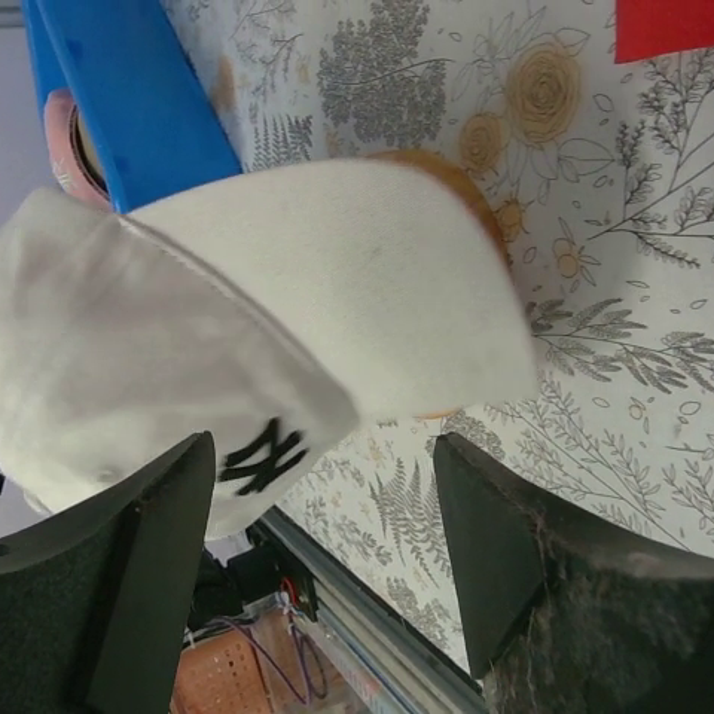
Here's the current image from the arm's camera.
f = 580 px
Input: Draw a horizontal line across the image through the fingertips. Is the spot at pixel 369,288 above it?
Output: Yes.
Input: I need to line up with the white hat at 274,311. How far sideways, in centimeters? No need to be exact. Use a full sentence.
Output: Relative to the jaws, the side-to-side position of the white hat at 274,311 is 2cm to the left.
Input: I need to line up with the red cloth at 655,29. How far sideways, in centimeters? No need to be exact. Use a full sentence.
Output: Relative to the jaws, the side-to-side position of the red cloth at 655,29 is 11cm to the right.
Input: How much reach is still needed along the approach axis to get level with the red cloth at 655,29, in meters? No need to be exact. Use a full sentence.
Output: Moving straight along its axis, the tool tip reaches the level of the red cloth at 655,29 after 0.12m.
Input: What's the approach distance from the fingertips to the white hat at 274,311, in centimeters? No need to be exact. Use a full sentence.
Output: The forward distance from the fingertips along the gripper's axis to the white hat at 274,311 is 6cm.
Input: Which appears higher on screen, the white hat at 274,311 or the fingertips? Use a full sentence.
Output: In the picture, the white hat at 274,311 appears higher than the fingertips.
